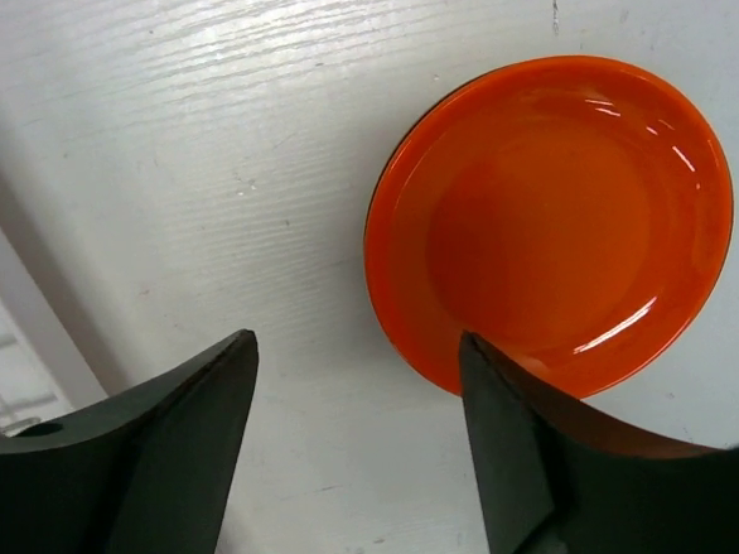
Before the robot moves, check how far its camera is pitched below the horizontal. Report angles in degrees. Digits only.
68
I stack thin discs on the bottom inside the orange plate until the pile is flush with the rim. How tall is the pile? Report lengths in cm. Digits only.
2.5
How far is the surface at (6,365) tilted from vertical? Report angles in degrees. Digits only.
90
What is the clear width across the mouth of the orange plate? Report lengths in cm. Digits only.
13.8
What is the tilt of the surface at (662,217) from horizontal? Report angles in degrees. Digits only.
33
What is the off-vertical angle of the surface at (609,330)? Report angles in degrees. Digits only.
59
